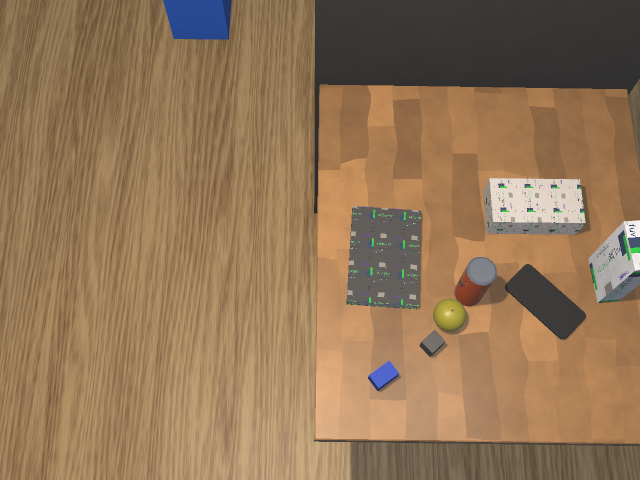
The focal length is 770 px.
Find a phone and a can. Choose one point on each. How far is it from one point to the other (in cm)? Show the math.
Phone: pixel (545, 301), depth ≈ 145.9 cm
Can: pixel (475, 281), depth ≈ 134.1 cm
Difference across the image ≈ 16.2 cm
Depth difference = 145.9 - 134.1 = 11.8 cm
Distance = sqrt(difference across the image^2 + depth difference^2) = sqrt(16.2^2 + 11.8^2) = 20.0 cm
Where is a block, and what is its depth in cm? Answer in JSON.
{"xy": [432, 343], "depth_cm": 140.3}
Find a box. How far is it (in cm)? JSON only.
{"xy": [617, 263], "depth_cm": 136.4}
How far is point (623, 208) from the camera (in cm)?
154.1
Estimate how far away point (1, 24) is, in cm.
251.6
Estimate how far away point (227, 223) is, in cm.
226.2
